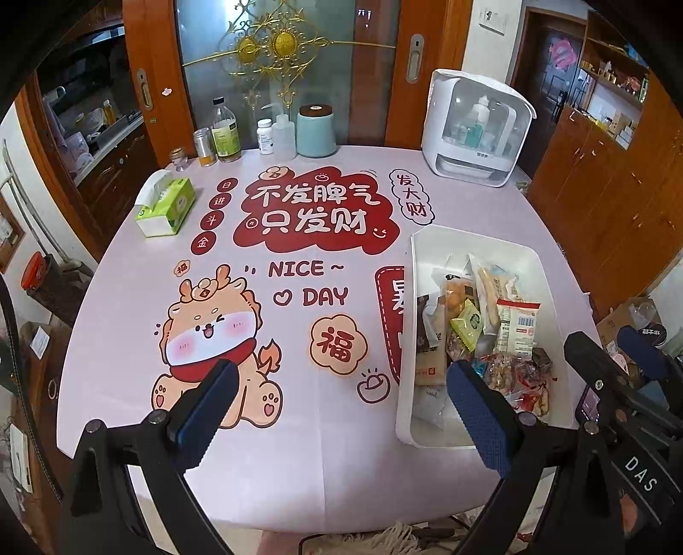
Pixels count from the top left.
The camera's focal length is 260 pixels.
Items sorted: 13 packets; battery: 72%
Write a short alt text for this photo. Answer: Black gripper arms reach over a pale pink table with a cartoon print, a white bin of packaged snacks and several bottles.
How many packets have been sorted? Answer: 13 packets have been sorted.
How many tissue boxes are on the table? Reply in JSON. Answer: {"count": 1}
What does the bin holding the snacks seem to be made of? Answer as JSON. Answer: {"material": "plastic"}
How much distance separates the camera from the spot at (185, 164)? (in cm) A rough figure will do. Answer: 64 cm.
